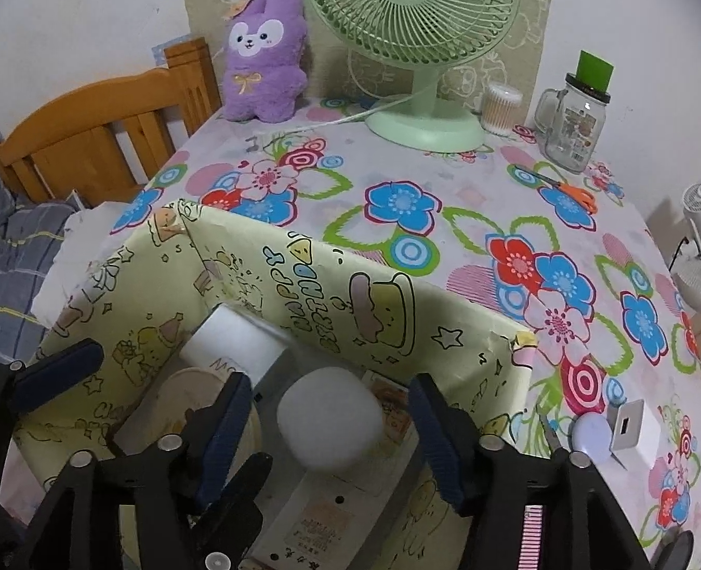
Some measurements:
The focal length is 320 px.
- How far is it from the spot at pixel (196, 295) over to the yellow birthday-print box at (384, 306)?
- 126mm
- Give the depth of the yellow birthday-print box at (384, 306) relative to the camera.
- 134mm
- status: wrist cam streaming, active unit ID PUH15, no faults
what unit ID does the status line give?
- The active unit ID is PUH15.
- From where this photo was taken, how far away is the point at (187, 389)?
- 152mm
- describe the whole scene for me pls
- A table with a floral cloth holds an open yellow cartoon-print box with several pale items inside, and dark gripper fingers reach over it. Behind the box are a purple plush toy, a green fan and a glass jar mug. A wooden headboard and some bedding are visible on the left.
- Measure the straight-line distance from the flat white box at (327, 535) to the spot at pixel (541, 227).
- 328mm
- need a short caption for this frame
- Gripper over a printed box on a floral tablecloth
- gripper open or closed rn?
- Open
